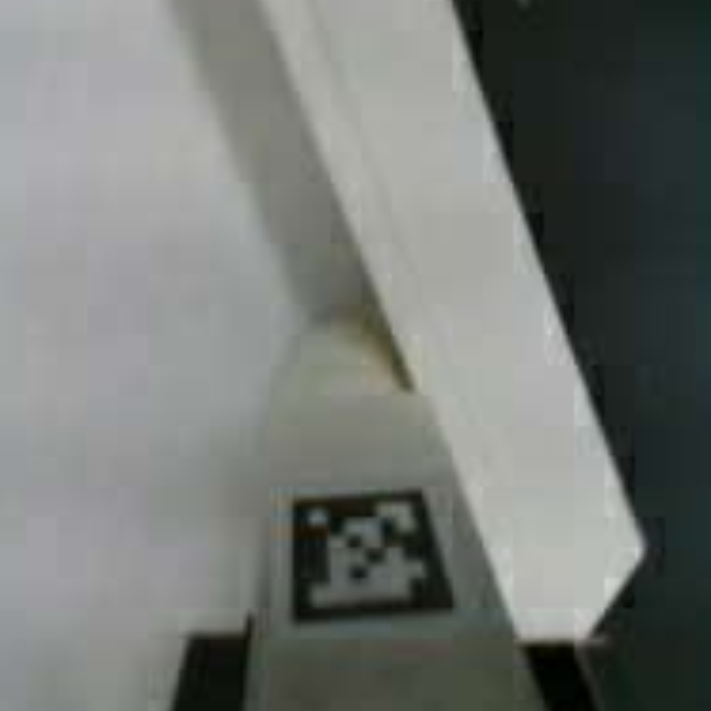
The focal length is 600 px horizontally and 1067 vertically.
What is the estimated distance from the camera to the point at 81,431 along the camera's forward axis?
13.4 centimetres

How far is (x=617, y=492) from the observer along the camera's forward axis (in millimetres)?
124

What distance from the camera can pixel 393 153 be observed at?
0.356 ft

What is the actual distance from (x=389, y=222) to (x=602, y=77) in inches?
2.51

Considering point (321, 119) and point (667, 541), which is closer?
point (321, 119)

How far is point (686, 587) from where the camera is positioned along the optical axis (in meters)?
0.163

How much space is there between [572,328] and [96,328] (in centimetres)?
11.2

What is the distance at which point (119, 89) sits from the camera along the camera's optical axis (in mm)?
125

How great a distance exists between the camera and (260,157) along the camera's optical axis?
0.430 feet

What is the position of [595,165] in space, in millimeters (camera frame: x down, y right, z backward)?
(-25, 56, -144)

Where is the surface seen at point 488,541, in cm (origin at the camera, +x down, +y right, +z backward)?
(2.1, 2.7, -12.2)

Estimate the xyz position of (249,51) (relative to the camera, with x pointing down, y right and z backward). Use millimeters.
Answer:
(-37, -23, -128)

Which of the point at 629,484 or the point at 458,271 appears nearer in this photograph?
the point at 458,271

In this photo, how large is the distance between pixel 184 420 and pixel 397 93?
0.065 meters

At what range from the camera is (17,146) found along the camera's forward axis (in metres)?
0.124

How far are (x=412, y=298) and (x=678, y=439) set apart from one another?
86 millimetres

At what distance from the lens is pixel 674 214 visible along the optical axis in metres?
0.149

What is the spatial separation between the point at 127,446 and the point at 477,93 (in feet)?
0.288

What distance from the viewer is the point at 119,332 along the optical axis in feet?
0.434

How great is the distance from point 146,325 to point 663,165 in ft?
0.403

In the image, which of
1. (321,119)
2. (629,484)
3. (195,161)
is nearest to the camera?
(321,119)

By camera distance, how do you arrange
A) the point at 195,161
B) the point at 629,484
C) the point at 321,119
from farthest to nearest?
the point at 629,484 > the point at 195,161 > the point at 321,119
